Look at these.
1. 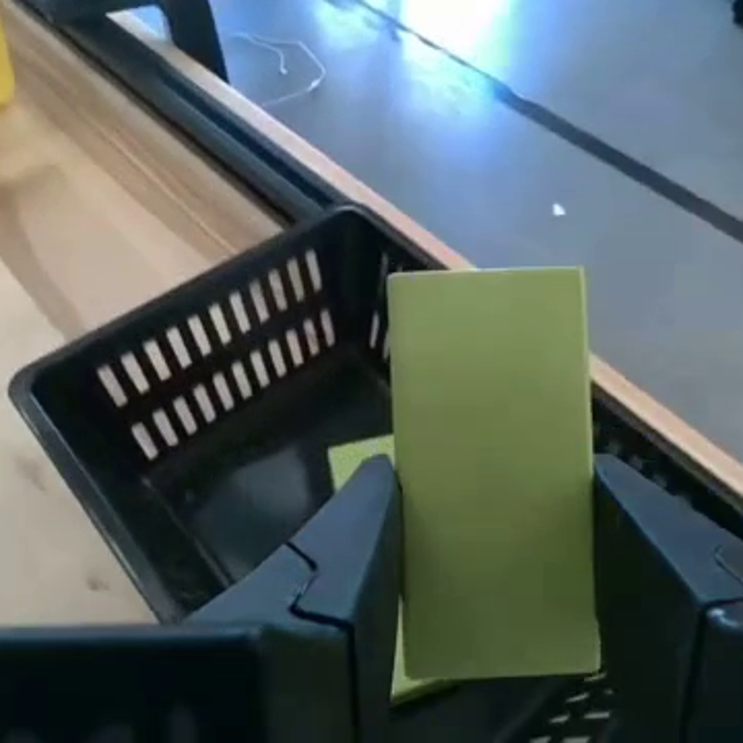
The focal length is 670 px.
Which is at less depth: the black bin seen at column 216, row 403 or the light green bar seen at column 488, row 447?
light green bar
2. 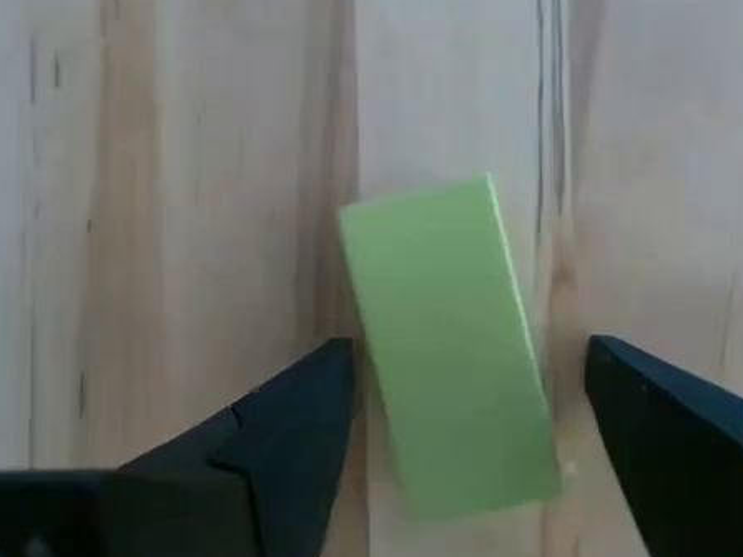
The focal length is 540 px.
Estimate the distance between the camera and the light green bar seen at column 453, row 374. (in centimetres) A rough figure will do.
9
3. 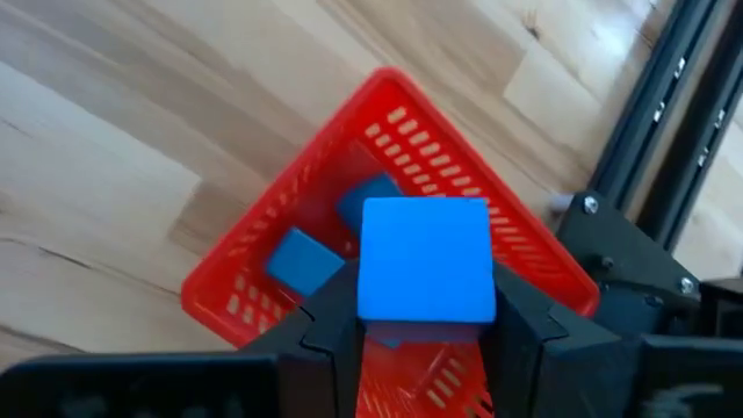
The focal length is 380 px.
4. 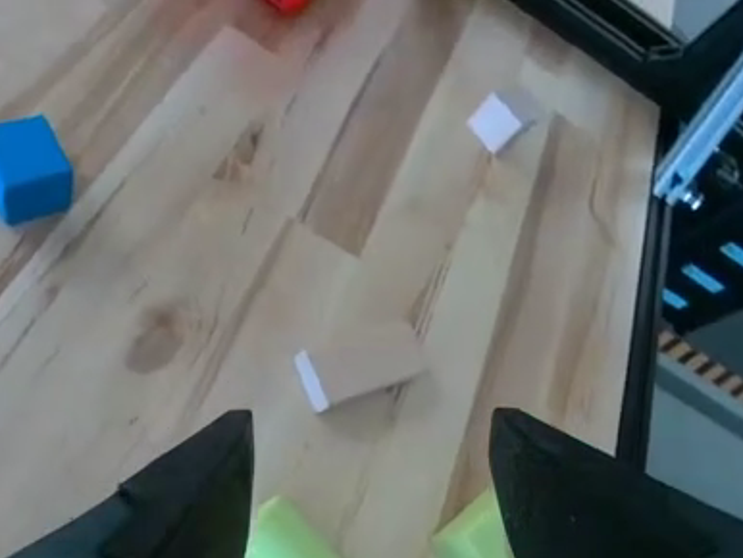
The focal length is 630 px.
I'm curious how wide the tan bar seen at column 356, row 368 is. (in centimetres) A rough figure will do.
3
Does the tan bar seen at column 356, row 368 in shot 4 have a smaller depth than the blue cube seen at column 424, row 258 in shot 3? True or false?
False.
